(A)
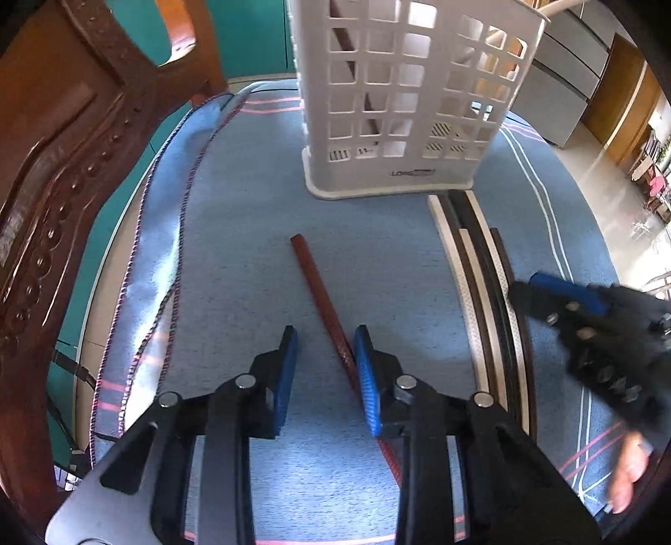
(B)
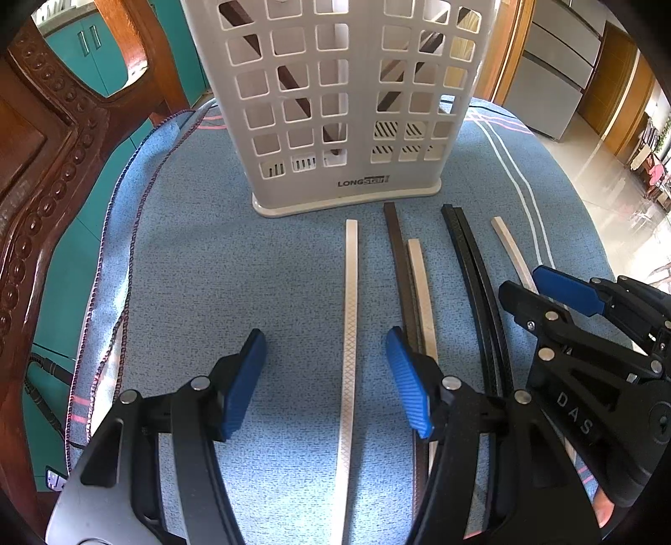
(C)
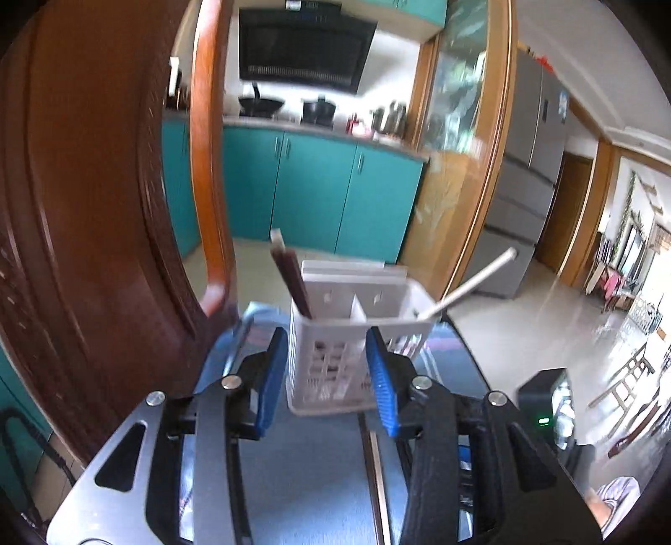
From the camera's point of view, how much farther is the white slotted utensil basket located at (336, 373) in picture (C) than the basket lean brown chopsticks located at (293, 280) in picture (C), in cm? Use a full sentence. The front-to-back separation from the basket lean brown chopsticks located at (293, 280) in picture (C) back to the white slotted utensil basket located at (336, 373) in picture (C) is 7.7 centimeters.
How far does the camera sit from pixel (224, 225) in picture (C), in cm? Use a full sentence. Pixel (224, 225) in picture (C) appears at a camera distance of 29.5 centimeters.
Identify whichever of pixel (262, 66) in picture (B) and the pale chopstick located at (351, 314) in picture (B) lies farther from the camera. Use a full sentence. Of pixel (262, 66) in picture (B) and the pale chopstick located at (351, 314) in picture (B), the more remote from the camera is the pale chopstick located at (351, 314) in picture (B).
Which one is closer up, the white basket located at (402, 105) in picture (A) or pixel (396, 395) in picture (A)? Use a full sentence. Between the white basket located at (402, 105) in picture (A) and pixel (396, 395) in picture (A), the one that comes first in depth is pixel (396, 395) in picture (A).
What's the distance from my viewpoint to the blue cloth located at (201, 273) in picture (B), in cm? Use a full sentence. By my estimate, the blue cloth located at (201, 273) in picture (B) is 14.2 centimeters from the camera.
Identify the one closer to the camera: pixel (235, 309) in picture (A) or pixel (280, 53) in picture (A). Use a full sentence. Weighing pixel (235, 309) in picture (A) against pixel (280, 53) in picture (A) for camera distance, the nearer is pixel (235, 309) in picture (A).
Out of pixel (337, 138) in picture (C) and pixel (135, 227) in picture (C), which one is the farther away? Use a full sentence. Between pixel (337, 138) in picture (C) and pixel (135, 227) in picture (C), the greater distance from the camera belongs to pixel (337, 138) in picture (C).
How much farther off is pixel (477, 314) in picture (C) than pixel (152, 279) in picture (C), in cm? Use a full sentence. Seen from the camera, pixel (477, 314) in picture (C) lies further off than pixel (152, 279) in picture (C) by about 129.9 centimeters.
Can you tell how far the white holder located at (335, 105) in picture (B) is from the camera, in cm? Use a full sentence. From the lens, the white holder located at (335, 105) in picture (B) is about 10.5 centimeters away.
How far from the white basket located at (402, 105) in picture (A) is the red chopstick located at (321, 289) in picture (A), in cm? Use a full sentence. The distance from the red chopstick located at (321, 289) in picture (A) to the white basket located at (402, 105) in picture (A) is 11.3 centimeters.
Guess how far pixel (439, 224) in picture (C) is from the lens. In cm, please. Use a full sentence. The distance between the camera and pixel (439, 224) in picture (C) comes out to 124.1 centimeters.
